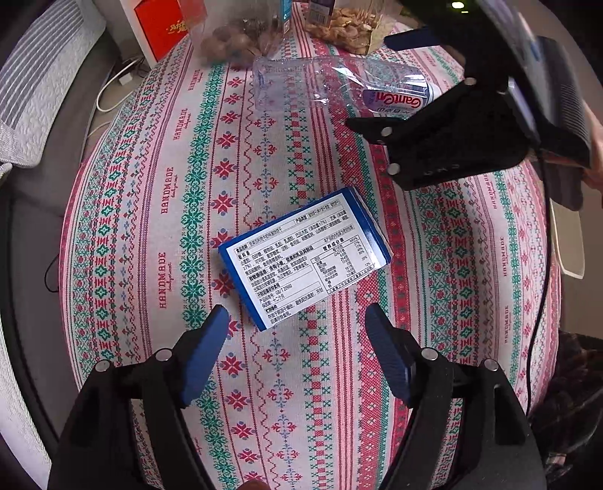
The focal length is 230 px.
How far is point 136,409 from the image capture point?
0.126 metres

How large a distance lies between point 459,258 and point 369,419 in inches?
6.02

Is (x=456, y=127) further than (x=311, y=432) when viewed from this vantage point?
No

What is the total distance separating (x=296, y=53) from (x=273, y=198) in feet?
0.608

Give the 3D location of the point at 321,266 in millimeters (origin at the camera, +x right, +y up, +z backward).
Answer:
(14, -10, -135)

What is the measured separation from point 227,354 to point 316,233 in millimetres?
100

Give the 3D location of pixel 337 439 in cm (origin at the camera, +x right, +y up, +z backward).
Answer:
(3.2, -14.7, -13.3)

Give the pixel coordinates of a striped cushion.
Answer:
(45,87)

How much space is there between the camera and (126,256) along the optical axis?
0.488ft

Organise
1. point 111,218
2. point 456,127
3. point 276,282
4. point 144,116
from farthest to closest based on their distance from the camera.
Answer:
point 144,116
point 111,218
point 276,282
point 456,127

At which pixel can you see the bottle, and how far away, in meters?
(320, 87), 0.159 meters

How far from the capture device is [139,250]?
15.0cm

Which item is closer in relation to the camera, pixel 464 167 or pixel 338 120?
pixel 464 167

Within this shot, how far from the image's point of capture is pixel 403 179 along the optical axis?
0.111 m

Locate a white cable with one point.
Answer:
[98,99]

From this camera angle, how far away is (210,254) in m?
0.153

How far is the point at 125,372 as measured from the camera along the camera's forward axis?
2.39 inches

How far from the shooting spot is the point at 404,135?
103 mm

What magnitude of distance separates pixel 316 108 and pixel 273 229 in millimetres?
128

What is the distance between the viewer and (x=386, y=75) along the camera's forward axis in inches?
5.77
